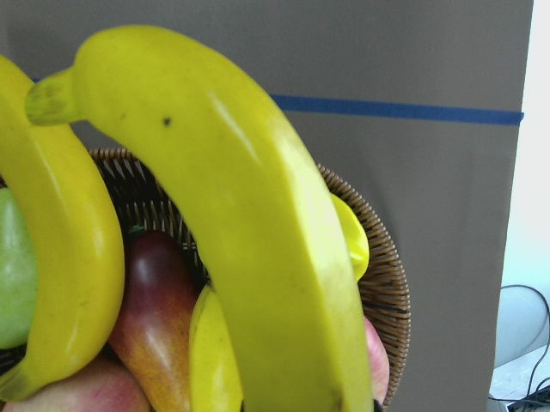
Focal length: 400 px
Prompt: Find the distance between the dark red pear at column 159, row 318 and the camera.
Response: 218mm.

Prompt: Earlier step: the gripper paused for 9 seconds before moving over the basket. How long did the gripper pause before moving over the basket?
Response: The gripper paused for 9 seconds.

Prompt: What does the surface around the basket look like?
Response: Grey-brown with a strip of blue tape

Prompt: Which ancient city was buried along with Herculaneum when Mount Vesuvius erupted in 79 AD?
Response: Pompeii was buried along with Herculaneum by the eruption.

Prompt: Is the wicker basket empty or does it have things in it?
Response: It has things in it

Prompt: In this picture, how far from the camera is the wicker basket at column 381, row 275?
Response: 263mm.

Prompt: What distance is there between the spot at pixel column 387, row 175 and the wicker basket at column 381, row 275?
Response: 75mm.

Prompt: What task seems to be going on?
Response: Picking up or placing a banana at a fruit basket

